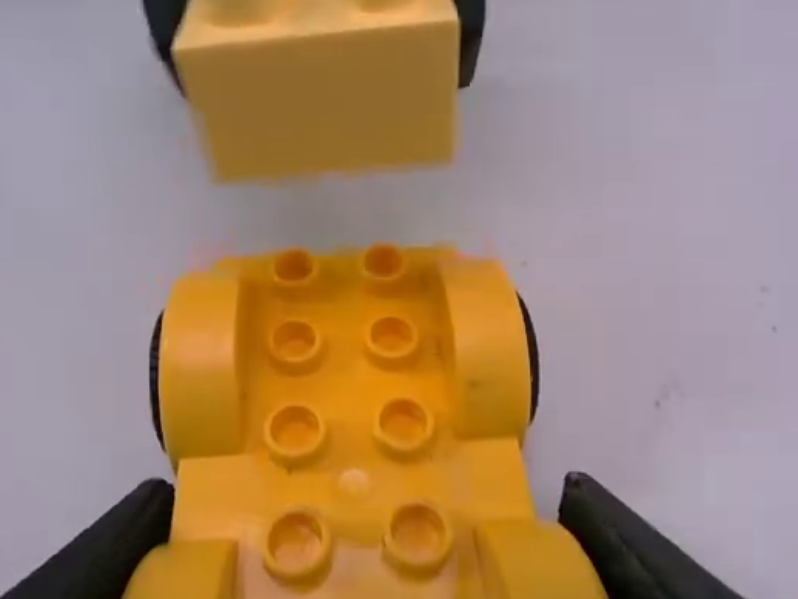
How far does the camera sit from the yellow block at [316, 43]? Answer in cm.
=> The range from the camera to the yellow block at [316, 43] is 6.7cm.
The gripper should point straight at the yellow block at [316, 43]. How far must it move in each in-plane direction? Answer in cm.
=> Lining up the fingers on the yellow block at [316, 43] means moving them 0.6cm to the left and 6.8cm up.
